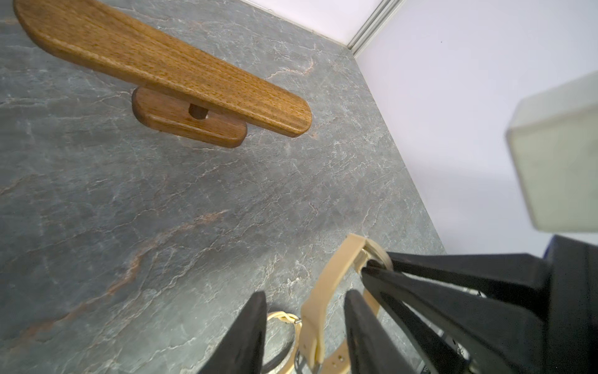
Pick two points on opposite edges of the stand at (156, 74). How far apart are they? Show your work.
Real size: about 9.1 cm
Edges: (136, 117), (174, 37)
Apparent size = sqrt((174 - 136)^2 + (117 - 37)^2) = 89 px
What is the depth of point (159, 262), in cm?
20.0
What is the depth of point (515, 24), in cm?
44.4
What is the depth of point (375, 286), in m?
0.118
